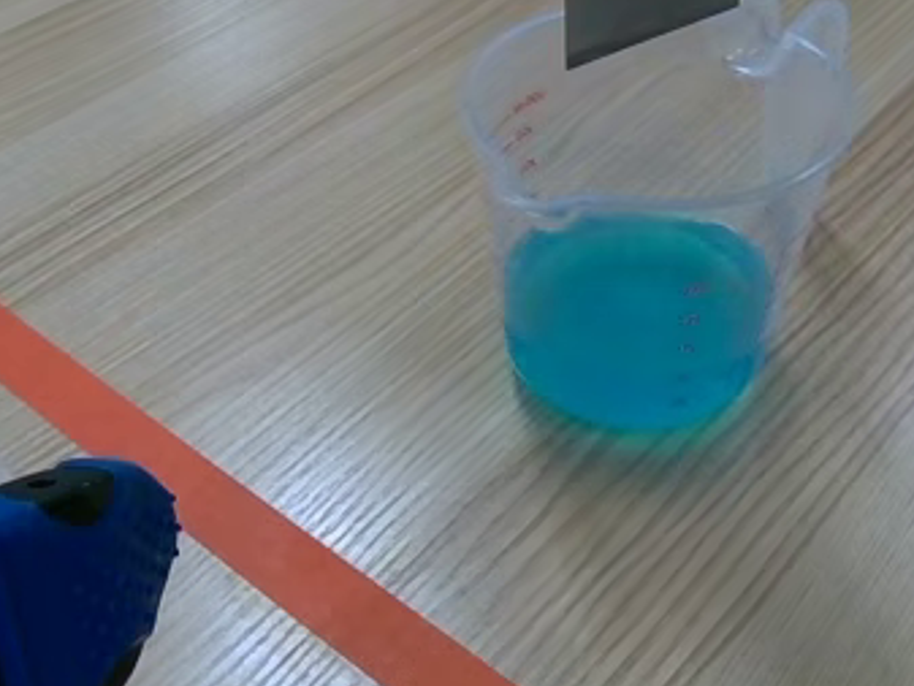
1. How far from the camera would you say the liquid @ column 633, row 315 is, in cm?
Around 25.9 cm
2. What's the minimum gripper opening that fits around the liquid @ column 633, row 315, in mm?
Around 67 mm
